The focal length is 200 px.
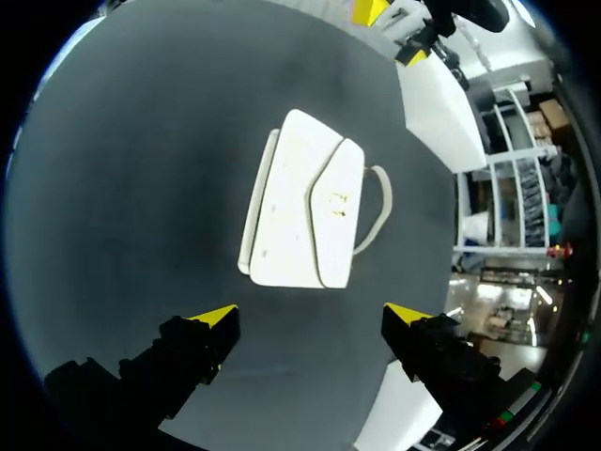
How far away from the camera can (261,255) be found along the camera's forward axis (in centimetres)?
18.8

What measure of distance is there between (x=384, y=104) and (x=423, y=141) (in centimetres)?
16.6

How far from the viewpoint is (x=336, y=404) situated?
305 millimetres

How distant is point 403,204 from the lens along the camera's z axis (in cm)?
38.8

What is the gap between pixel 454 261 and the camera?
6.564 ft

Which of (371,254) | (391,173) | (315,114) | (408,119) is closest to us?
(315,114)

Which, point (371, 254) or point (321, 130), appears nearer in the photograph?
point (321, 130)

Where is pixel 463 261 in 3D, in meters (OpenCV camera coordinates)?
(1.856, 0.338, 1.879)

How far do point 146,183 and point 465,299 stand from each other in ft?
13.57

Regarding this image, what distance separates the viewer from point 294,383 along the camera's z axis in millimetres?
261

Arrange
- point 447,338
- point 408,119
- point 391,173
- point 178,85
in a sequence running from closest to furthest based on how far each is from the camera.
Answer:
point 447,338 < point 178,85 < point 391,173 < point 408,119

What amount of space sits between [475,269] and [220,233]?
2.59 m

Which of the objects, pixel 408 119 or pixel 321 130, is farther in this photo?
pixel 408 119

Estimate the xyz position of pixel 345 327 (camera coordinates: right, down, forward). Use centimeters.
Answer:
(5.9, 15.9, 30.9)

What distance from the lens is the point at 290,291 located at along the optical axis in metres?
0.26

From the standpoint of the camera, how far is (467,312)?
274.6cm

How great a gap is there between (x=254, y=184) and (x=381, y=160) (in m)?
0.26

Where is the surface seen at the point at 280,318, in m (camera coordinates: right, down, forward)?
(-0.041, 0.115, 0.254)

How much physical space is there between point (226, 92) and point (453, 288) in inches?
142.48

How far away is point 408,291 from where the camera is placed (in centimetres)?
39.8

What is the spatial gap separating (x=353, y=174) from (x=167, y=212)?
23.5 centimetres

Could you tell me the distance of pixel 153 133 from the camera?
17.0cm

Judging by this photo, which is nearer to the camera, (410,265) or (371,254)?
(371,254)
